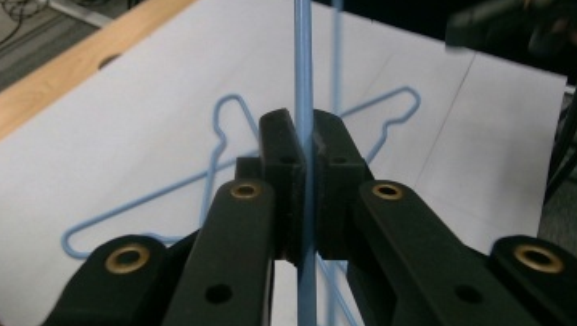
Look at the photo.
the spot at pixel 526,265 camera distance ... 6 cm
depth at the spot at pixel 40,16 ... 165 cm
the spot at pixel 20,196 depth value ... 31 cm
the spot at pixel 147,29 depth estimate ... 51 cm
the spot at pixel 412,215 range from camera ... 7 cm
